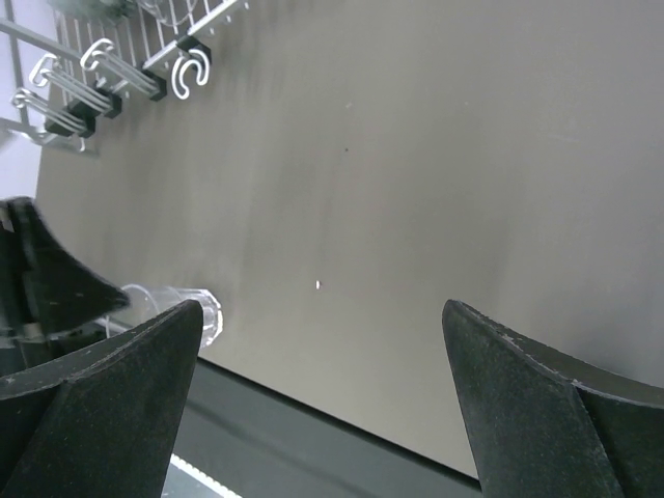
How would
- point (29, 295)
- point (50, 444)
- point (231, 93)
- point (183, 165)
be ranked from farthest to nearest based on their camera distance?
1. point (183, 165)
2. point (231, 93)
3. point (29, 295)
4. point (50, 444)

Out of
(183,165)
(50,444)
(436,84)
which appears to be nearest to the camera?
(50,444)

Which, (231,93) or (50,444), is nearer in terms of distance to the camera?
(50,444)

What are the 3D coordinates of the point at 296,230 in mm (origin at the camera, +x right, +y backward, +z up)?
(-36, -410, 22)

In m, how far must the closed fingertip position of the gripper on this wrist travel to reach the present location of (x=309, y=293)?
0.25

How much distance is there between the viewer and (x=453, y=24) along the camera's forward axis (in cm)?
34.0

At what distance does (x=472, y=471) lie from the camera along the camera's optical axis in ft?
1.06

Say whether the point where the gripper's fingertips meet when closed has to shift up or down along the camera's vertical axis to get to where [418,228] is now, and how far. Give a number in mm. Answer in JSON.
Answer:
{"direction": "up", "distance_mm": 41}

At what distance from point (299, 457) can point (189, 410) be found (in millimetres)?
154

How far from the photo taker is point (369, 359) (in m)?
0.37

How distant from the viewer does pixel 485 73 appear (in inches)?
12.87

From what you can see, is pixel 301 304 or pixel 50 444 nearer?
pixel 50 444

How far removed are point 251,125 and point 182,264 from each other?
0.605 ft

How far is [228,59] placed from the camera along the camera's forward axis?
0.46 m

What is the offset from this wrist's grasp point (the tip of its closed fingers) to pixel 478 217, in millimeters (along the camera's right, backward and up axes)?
(122, -178, 48)

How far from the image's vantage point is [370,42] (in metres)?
0.38

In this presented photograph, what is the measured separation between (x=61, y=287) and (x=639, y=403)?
34.0cm

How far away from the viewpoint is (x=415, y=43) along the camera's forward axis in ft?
1.17

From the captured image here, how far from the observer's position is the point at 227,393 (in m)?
0.45

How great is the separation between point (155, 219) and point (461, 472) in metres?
0.44

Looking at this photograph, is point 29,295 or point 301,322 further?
point 301,322

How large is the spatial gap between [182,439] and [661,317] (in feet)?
1.58

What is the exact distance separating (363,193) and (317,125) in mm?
87

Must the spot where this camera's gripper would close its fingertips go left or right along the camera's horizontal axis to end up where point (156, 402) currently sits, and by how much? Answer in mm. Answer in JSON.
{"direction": "left", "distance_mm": 44}

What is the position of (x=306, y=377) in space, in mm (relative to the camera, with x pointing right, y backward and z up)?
(-25, -401, -123)

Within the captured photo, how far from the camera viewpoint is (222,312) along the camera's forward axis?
1.493 feet

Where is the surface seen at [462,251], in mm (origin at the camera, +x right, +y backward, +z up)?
(107, -333, 1)
